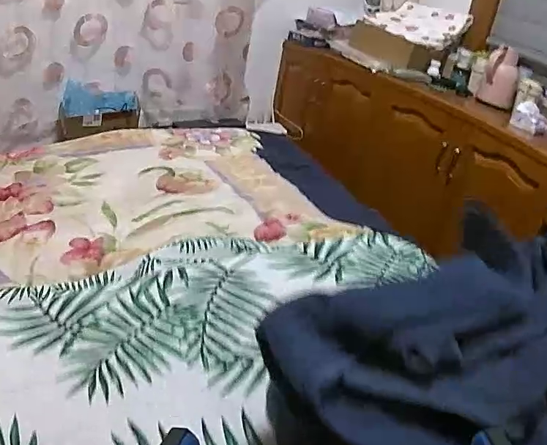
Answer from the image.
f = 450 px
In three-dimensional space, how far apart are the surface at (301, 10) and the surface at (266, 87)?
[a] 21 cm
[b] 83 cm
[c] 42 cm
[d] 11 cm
[c]
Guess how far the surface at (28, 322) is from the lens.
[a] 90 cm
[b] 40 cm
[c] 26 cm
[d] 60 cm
[c]
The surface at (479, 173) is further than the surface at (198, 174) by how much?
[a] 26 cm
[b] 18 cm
[b]
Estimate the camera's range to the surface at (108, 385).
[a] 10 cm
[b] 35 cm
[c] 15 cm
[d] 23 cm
[d]
